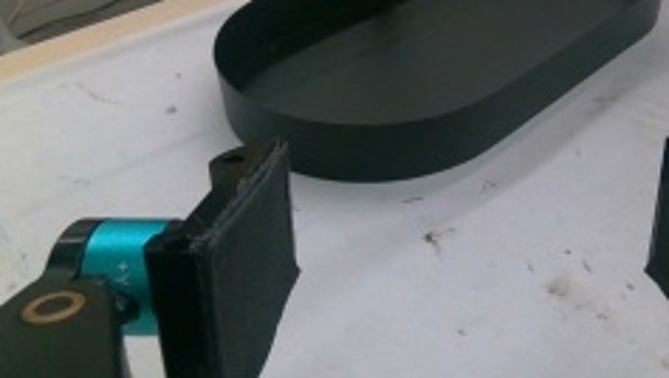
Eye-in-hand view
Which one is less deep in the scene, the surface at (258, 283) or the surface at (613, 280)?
The surface at (258, 283), it seems.

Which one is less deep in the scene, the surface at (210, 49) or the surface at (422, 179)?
The surface at (422, 179), it seems.

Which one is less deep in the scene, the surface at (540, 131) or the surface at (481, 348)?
The surface at (481, 348), it seems.

